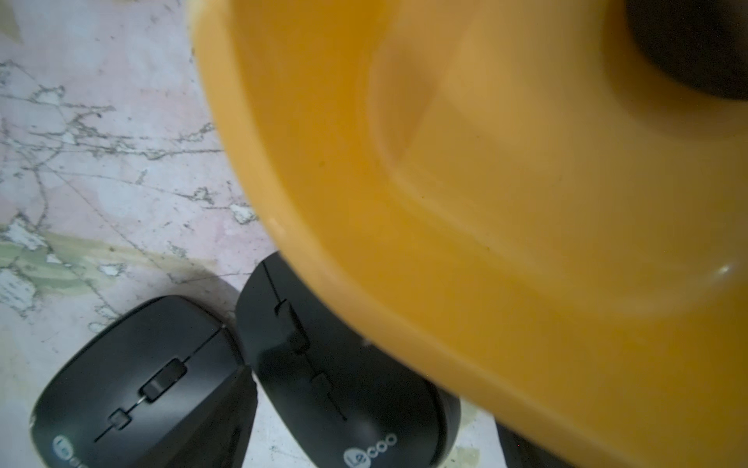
Question: Holding the black mouse at x=152, y=398 still, which way must the gripper be shifted, left or right as the camera sees it, to end up at the black mouse at x=152, y=398?
Answer: Left

Question: If only the left half of the picture were kept, would the black mouse at x=152, y=398 be cropped out?
Answer: No

